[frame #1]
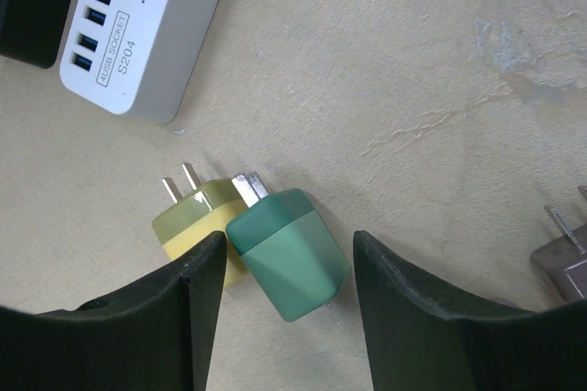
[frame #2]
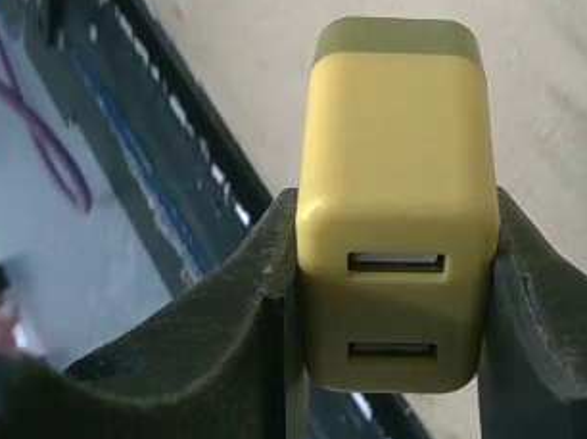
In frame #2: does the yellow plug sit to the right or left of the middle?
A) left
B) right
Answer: B
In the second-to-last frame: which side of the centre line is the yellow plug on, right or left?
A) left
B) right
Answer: A
